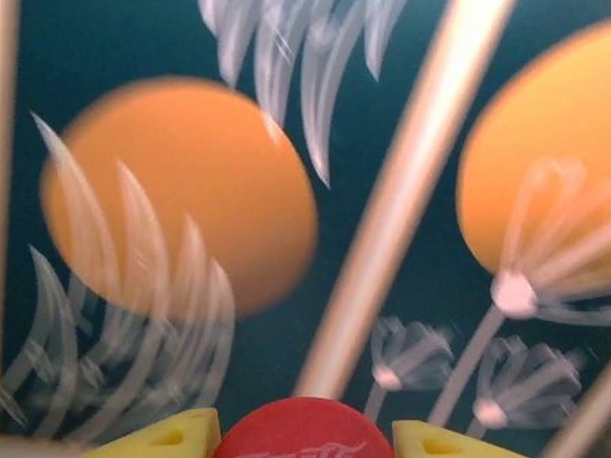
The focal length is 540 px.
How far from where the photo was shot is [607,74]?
45.3cm

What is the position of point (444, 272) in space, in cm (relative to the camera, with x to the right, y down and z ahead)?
(13.5, 4.3, 52.8)

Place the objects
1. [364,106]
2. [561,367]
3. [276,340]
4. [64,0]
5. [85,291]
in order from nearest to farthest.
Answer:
[64,0]
[364,106]
[85,291]
[276,340]
[561,367]

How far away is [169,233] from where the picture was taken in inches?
18.59

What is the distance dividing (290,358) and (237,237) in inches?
6.06

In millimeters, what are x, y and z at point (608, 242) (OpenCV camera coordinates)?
(300, 14, 535)

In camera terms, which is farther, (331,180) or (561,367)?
(561,367)

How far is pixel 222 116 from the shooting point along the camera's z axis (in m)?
0.430

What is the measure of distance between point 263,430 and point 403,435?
0.022m

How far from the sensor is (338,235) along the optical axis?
494mm

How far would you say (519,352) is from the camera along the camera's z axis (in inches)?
23.29

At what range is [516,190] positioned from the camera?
495mm

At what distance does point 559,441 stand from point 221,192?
1.765 feet

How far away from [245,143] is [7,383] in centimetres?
35.0

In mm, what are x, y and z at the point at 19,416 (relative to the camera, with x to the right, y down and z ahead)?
(-302, 199, 551)

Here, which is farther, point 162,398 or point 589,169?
point 162,398

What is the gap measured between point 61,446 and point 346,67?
498mm

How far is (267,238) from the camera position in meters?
0.487

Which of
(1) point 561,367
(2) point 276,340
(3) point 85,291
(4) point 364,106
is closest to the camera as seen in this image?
(4) point 364,106

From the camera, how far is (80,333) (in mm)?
511

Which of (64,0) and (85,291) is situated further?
(85,291)

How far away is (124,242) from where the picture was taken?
1.546 feet

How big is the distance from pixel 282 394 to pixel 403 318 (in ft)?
0.513
